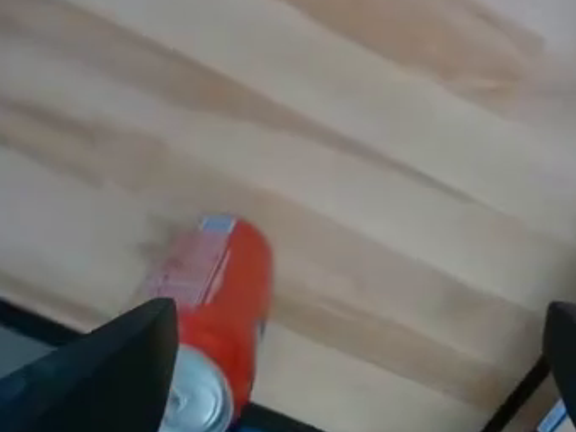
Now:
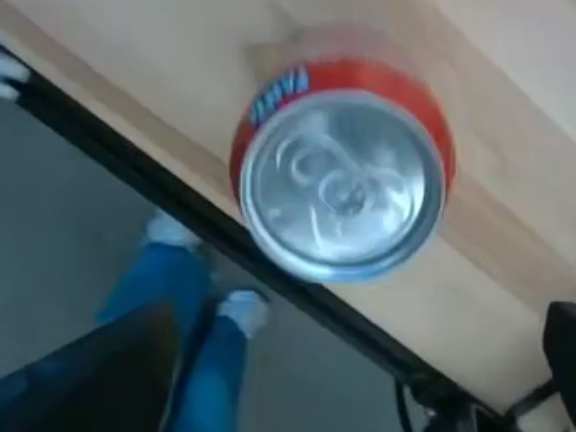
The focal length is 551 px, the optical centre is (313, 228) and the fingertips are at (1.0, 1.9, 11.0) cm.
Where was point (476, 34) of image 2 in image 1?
[289, 191]
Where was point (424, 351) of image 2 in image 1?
out of view
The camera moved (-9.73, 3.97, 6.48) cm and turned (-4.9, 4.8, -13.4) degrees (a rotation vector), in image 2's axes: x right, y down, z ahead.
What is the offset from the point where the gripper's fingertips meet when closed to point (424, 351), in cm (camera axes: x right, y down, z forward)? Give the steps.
Match in image 1: out of view, so can't triangulate
Depth by eye ≈ 32.6 cm
Right of the camera = (x - centre x) * depth / focal length = (424 - 313) * 32.6 / 551 = 6.6 cm
Down from the camera = (y - centre y) * depth / focal length = (351 - 228) * 32.6 / 551 = 7.3 cm
From the fingertips = (right, down, depth) - fingertips = (6.6, 7.3, 32.6) - (1.0, 1.9, 11.0) = (5.6, 5.4, 21.6) cm
Is that point where the fingertips would close? no
